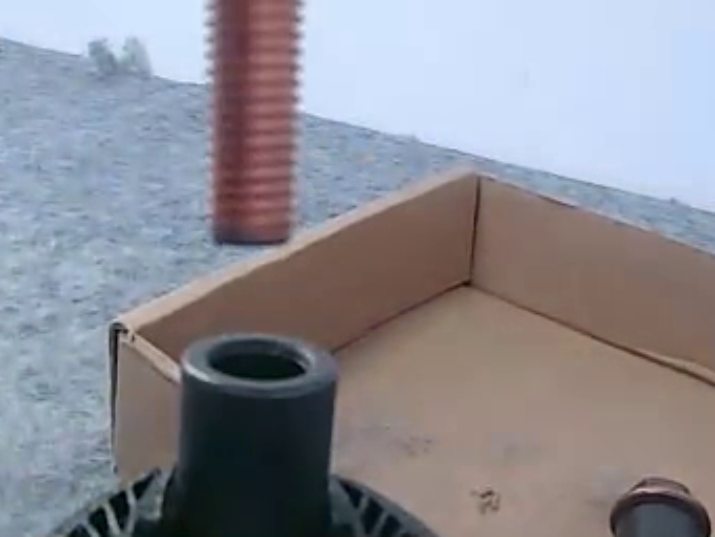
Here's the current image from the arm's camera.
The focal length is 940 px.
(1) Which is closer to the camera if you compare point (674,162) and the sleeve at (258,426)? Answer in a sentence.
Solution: It looks like the sleeve at (258,426) is nearer.
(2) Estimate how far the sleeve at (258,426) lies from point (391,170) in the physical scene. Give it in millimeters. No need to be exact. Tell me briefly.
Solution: Close to 322mm.
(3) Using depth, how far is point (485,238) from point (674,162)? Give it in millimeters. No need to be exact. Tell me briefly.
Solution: ~139mm
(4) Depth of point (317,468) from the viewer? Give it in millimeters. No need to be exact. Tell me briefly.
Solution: Maybe 111mm.
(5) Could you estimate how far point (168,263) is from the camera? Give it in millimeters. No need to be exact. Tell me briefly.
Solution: Estimated at 323mm.
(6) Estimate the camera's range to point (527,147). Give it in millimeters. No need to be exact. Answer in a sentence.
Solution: It's roughly 439mm from the lens.
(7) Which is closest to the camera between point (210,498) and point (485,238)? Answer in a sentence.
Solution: It looks like point (210,498) is nearer.
